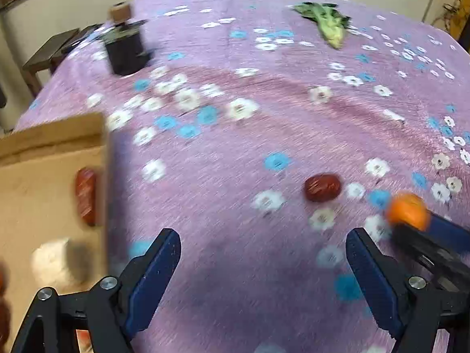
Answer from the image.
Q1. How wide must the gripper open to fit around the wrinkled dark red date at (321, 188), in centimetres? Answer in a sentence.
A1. Edge to edge, the wrinkled dark red date at (321, 188) spans 2.1 centimetres.

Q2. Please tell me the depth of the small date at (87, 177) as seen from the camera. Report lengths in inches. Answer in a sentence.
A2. The small date at (87, 177) appears at a camera distance of 6.0 inches.

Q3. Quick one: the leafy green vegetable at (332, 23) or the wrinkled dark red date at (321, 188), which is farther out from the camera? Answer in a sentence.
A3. Of the wrinkled dark red date at (321, 188) and the leafy green vegetable at (332, 23), the more remote from the camera is the leafy green vegetable.

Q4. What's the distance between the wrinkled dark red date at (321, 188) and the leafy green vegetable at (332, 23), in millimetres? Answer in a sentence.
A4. Going straight from the wrinkled dark red date at (321, 188) to the leafy green vegetable at (332, 23) covers 318 millimetres.

